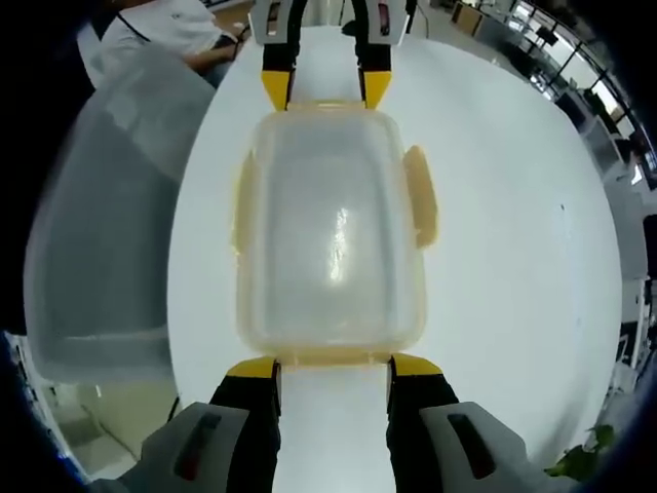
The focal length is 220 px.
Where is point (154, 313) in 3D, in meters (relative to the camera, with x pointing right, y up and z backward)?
(-0.206, -0.070, -0.182)

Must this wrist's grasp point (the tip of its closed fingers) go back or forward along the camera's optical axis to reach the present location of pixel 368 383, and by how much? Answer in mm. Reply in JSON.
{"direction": "forward", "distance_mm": 43}

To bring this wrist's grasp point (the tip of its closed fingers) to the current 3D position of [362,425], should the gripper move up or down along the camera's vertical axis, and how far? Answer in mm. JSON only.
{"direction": "down", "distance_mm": 112}

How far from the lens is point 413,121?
0.747ft

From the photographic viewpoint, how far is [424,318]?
7.14 inches

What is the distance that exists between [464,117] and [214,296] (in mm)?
403

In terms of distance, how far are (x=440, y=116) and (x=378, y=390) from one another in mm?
344

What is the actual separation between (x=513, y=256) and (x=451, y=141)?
0.165 meters

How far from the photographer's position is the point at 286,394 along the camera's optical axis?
167mm

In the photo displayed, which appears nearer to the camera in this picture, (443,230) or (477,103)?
(443,230)

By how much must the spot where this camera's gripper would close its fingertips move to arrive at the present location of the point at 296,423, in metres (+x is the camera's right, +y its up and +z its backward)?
(-0.046, -0.110, -0.033)

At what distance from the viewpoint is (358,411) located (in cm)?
16.5

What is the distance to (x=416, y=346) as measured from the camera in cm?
17.7

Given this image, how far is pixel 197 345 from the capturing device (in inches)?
6.85

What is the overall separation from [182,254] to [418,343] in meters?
0.253

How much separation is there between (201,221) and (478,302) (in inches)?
11.90

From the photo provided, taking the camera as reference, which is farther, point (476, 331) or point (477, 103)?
point (477, 103)

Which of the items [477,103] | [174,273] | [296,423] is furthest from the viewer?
[477,103]

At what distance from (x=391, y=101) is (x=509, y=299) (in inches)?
11.50

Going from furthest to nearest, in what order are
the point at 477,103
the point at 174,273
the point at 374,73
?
1. the point at 477,103
2. the point at 174,273
3. the point at 374,73

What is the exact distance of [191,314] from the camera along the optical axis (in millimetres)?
180

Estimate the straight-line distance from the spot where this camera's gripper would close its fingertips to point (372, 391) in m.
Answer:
0.087

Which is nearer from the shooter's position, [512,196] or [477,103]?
[512,196]

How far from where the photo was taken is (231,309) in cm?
18.2

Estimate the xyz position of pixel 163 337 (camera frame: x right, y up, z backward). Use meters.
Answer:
(-0.195, -0.098, -0.182)

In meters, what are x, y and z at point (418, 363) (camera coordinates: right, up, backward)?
(0.042, -0.053, -0.090)

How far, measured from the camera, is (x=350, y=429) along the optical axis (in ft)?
0.525
